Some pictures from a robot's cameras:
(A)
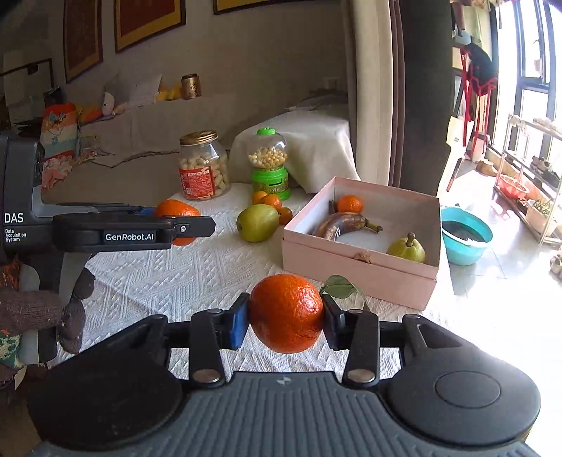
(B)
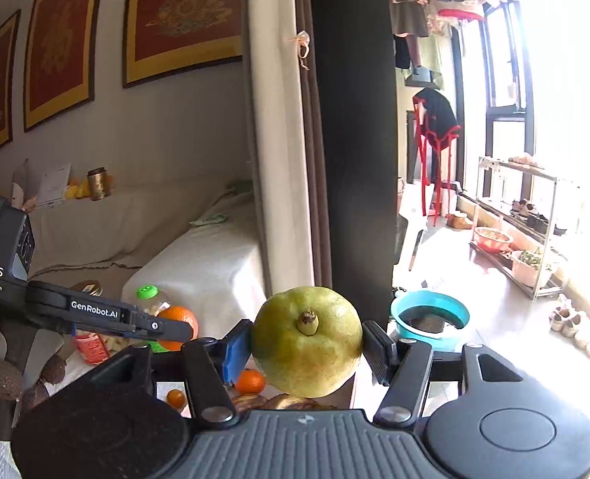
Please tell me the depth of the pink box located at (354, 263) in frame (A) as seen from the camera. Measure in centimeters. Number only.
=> 29.8
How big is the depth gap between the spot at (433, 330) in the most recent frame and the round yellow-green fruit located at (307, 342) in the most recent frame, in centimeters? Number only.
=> 110.8
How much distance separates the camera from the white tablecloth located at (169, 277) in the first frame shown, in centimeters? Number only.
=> 36.3
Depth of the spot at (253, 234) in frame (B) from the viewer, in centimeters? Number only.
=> 70.5
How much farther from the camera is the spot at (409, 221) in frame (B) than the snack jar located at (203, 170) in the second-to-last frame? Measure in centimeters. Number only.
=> 84.6
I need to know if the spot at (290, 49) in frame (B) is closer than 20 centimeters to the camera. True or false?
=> false
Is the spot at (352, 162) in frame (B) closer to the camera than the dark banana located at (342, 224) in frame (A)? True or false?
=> false
